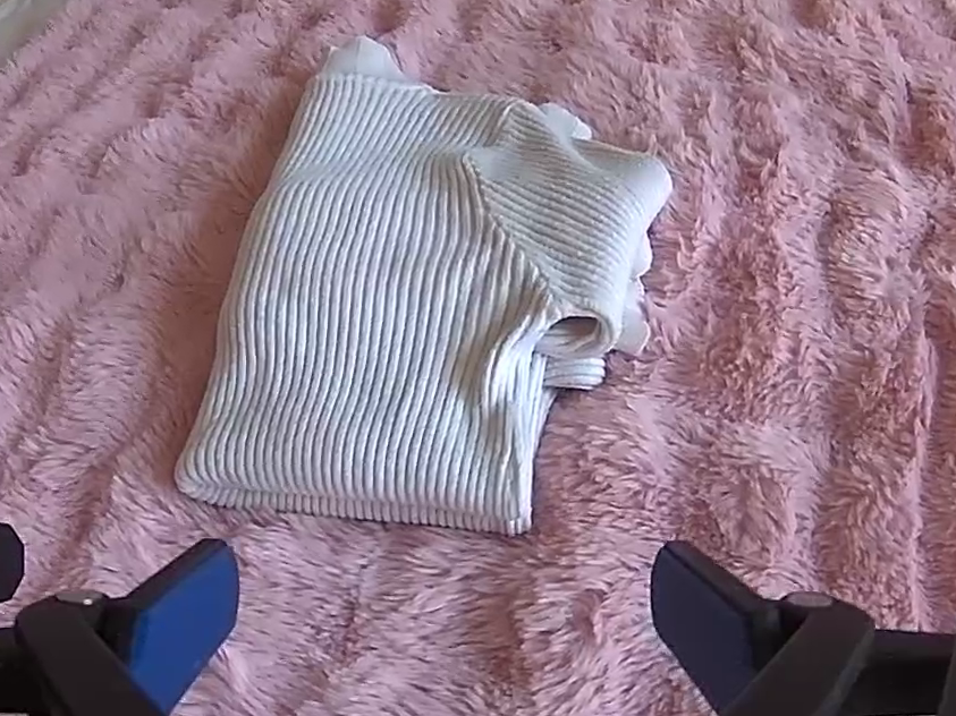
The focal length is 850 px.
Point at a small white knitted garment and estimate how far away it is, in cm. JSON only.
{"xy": [442, 262], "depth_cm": 39.0}
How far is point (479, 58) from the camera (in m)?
0.571
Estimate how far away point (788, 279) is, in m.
0.415
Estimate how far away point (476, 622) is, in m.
0.323
